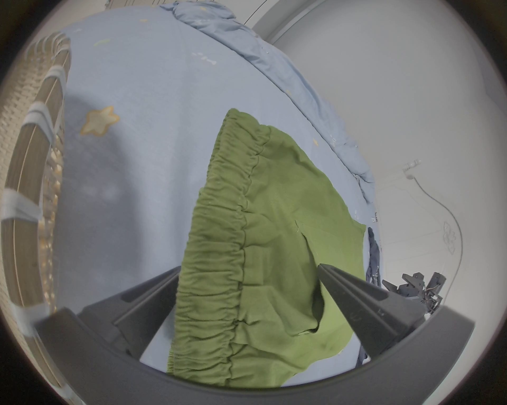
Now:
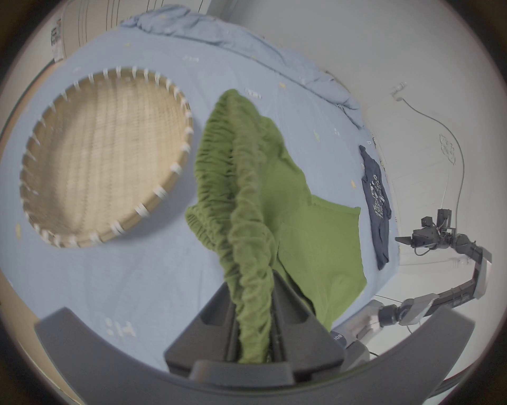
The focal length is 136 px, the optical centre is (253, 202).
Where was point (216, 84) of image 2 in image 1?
[225, 106]
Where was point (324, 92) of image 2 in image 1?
[348, 160]
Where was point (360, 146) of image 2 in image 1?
[368, 229]
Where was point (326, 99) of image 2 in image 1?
[348, 168]
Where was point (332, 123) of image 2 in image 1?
[352, 202]
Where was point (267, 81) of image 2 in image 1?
[299, 130]
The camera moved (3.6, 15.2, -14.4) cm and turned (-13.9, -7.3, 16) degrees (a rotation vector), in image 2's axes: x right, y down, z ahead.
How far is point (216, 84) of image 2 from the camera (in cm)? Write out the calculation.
Match in image 1: (225, 106)
Lens distortion: too large to triangulate
Depth ≈ 27.4 cm
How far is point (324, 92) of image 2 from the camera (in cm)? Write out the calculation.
Match in image 1: (348, 160)
Lens distortion: too large to triangulate
Depth ≈ 53.9 cm
